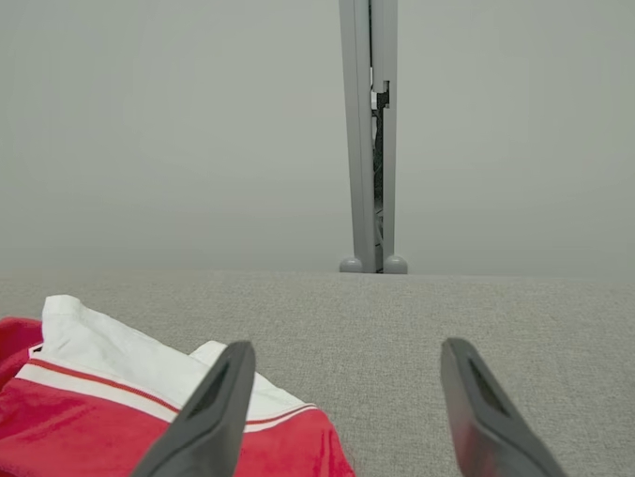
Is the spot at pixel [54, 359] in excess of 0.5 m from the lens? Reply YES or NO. NO.
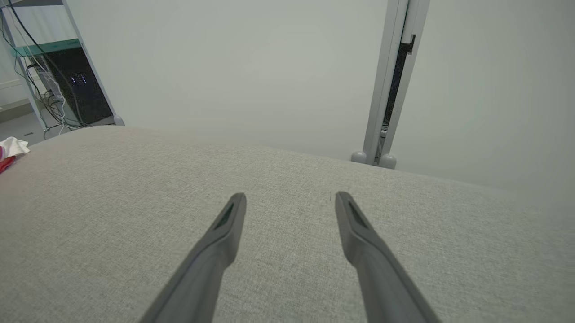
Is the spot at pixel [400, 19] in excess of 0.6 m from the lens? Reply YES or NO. NO.
